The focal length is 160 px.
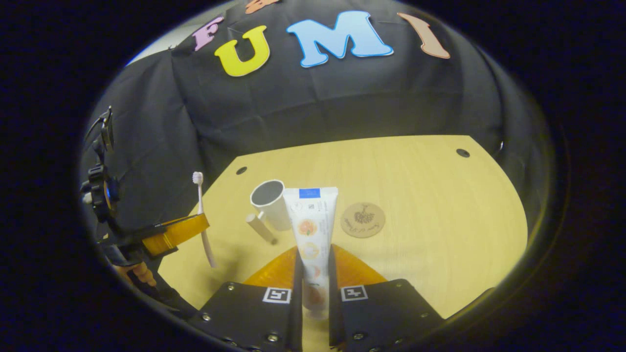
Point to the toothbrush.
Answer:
[200,197]

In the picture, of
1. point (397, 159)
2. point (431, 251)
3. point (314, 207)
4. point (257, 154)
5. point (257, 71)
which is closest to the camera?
point (314, 207)

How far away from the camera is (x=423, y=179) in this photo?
346 millimetres

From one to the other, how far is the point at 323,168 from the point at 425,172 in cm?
31.7

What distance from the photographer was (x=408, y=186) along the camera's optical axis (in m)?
0.347

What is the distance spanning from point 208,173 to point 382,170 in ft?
3.305

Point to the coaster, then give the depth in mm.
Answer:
(363, 220), 308 mm

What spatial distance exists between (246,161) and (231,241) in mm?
483

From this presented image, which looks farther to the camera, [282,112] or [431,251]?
[282,112]

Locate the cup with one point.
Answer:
(269, 203)

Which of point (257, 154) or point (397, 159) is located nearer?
point (397, 159)

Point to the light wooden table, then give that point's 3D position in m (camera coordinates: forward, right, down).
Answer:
(431, 205), at (0.281, 0.268, 0.065)

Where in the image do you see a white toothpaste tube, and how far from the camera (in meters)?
[311,220], 0.105 meters

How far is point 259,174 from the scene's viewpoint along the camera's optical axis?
0.567 metres

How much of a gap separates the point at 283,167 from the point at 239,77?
1.827ft

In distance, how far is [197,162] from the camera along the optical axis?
0.771 m

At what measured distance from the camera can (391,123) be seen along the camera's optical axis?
1.758 ft

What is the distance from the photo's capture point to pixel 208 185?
2.864 feet

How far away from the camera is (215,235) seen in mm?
361

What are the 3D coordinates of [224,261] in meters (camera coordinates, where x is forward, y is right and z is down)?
(0.286, -0.214, 0.222)

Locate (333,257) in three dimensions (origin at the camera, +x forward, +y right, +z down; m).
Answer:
(0.115, 0.016, 0.073)

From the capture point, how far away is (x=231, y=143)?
80.4cm
